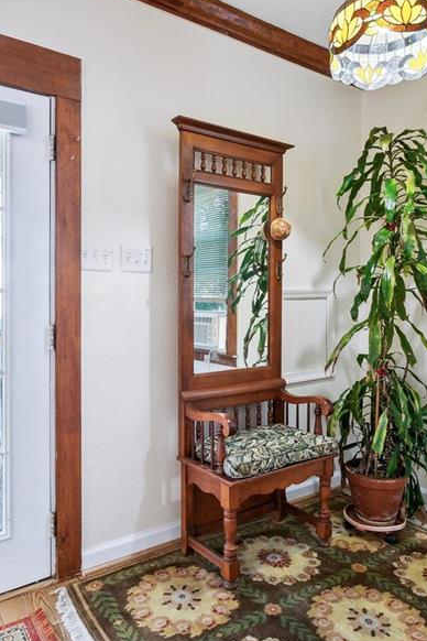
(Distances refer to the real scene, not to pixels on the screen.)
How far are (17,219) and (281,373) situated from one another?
162cm

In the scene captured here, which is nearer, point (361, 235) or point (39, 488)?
point (39, 488)

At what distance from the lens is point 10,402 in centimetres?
202

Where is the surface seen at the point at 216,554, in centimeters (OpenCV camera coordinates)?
(1, 106, 218)

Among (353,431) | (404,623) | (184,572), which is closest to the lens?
(404,623)

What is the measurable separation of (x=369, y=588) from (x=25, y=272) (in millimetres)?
2010

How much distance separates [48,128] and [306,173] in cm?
160

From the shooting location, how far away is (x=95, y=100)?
2.15 m

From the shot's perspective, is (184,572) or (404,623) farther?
(184,572)

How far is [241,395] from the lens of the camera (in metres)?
2.51

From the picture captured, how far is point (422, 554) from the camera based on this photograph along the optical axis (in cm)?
234

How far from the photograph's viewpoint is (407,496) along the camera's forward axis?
2629 millimetres

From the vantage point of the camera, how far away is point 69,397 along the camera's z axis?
2.12 metres

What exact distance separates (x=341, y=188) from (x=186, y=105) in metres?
0.95

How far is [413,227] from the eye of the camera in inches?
88.6

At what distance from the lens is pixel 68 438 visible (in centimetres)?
213

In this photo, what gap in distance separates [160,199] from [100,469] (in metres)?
1.33

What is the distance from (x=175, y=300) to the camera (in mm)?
2446

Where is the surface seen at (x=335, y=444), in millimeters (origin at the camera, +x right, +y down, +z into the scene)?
(618, 626, 2394)

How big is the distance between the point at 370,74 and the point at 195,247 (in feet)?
3.56

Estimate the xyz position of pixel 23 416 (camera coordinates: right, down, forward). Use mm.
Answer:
(-809, 409, 2052)

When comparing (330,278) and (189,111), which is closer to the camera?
(189,111)

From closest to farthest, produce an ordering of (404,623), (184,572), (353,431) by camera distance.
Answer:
(404,623) → (184,572) → (353,431)
